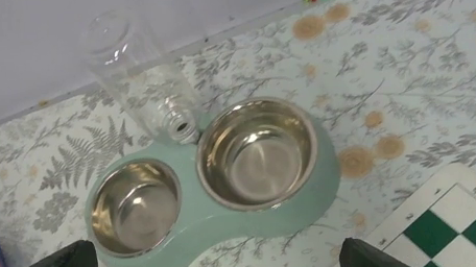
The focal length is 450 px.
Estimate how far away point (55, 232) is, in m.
0.609
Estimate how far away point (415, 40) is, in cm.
52.4
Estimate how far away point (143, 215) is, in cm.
54.6
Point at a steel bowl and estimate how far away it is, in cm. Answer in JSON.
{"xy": [257, 146], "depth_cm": 51.5}
